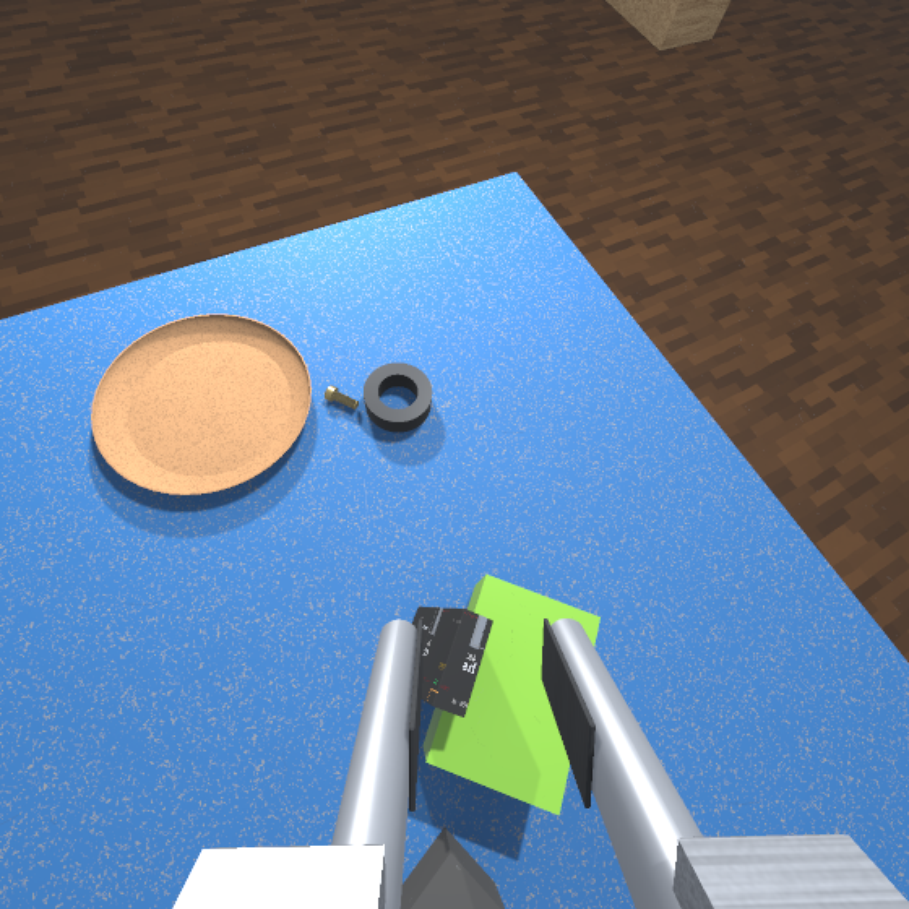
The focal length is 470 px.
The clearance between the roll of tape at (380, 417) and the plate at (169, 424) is 41 mm.
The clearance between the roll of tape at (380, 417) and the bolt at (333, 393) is 5 mm.
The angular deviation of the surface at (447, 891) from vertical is 90 deg.
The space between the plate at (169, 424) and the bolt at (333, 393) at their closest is 11 mm.
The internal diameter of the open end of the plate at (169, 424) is 156 mm.
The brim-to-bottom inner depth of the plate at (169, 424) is 12 mm.
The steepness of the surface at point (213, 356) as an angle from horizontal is 0 deg.
